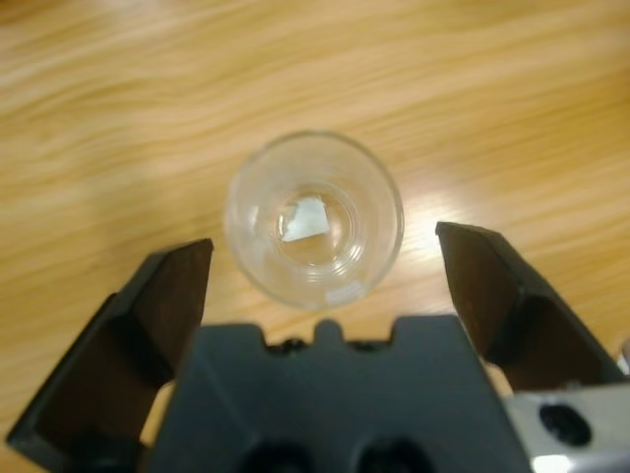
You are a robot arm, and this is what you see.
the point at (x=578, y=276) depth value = 215 millimetres.
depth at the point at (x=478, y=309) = 90 millimetres.
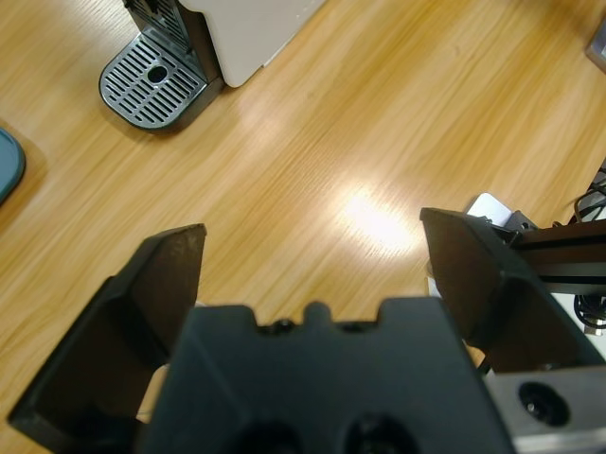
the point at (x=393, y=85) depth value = 319 millimetres.
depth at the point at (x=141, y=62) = 263 millimetres.
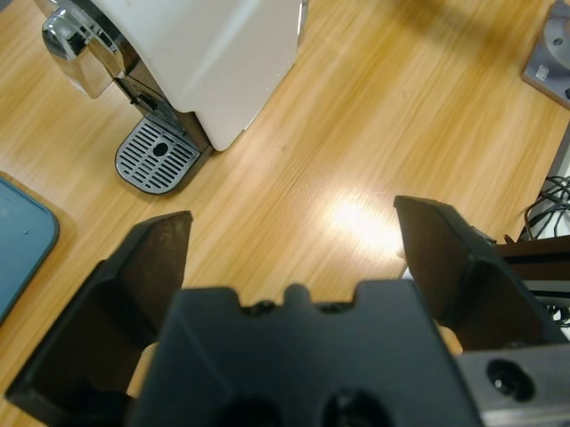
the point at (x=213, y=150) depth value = 339 millimetres.
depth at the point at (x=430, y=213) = 96 millimetres.
